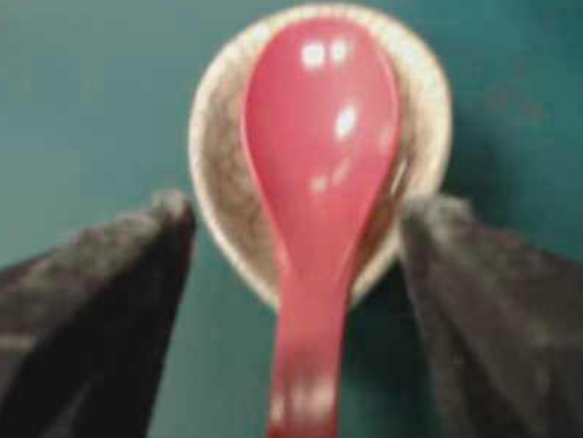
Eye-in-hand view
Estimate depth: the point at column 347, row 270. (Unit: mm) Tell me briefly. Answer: 207 mm, roughly.
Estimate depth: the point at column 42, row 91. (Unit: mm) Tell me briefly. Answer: 281 mm, roughly.
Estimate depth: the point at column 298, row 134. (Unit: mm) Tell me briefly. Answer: 235 mm, roughly.
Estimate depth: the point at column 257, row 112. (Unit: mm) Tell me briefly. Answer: 240 mm, roughly.
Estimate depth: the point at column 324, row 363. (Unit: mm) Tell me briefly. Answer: 184 mm, roughly.
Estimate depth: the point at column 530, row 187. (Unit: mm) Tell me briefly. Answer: 246 mm, roughly.
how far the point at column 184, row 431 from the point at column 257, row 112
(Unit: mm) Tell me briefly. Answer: roughly 79 mm
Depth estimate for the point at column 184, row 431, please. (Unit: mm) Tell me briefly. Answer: 217 mm, roughly.
